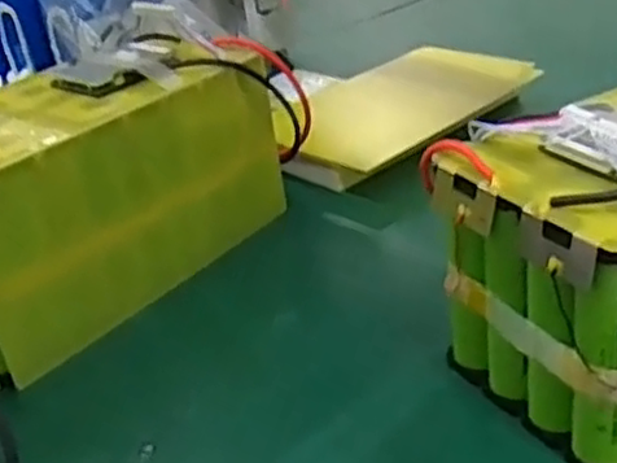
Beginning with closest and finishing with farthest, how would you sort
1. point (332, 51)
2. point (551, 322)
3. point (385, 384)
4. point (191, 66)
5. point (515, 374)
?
1. point (551, 322)
2. point (515, 374)
3. point (385, 384)
4. point (191, 66)
5. point (332, 51)

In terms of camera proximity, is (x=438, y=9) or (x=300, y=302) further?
(x=438, y=9)

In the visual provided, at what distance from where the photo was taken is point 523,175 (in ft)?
1.448

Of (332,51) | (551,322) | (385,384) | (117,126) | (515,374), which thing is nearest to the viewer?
(551,322)

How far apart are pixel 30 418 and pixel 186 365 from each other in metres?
0.098

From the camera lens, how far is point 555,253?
1.309 feet

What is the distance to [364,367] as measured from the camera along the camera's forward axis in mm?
556

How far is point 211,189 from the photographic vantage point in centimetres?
67.3

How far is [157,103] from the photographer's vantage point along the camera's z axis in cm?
61.8

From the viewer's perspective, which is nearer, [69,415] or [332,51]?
[69,415]

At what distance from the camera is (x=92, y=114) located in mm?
612

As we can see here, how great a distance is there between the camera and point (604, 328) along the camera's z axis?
1.301 feet

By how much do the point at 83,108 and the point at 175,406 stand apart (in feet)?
0.731

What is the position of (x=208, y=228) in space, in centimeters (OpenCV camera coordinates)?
(-7.7, -0.2, 67.9)

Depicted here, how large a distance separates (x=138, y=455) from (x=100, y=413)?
0.047 metres

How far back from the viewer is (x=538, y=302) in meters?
0.432

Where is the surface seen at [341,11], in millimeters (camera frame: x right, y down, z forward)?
(48, -321, 1256)

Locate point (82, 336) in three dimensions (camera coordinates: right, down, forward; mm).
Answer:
(-154, 71, 610)

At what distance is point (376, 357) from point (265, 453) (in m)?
0.103

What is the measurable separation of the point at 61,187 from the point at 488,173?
28.3cm

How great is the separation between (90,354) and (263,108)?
0.753 ft

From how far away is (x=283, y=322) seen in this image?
0.616m

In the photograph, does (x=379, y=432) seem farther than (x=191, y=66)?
No
